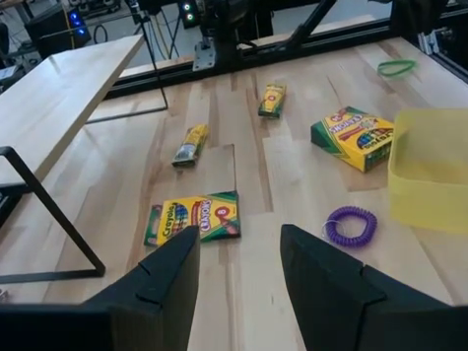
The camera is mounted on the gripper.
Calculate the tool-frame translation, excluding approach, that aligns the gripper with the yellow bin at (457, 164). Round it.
Right: 0.27 meters, down: 0.05 meters.
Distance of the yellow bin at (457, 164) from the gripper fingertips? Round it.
Approx. 0.38 meters.
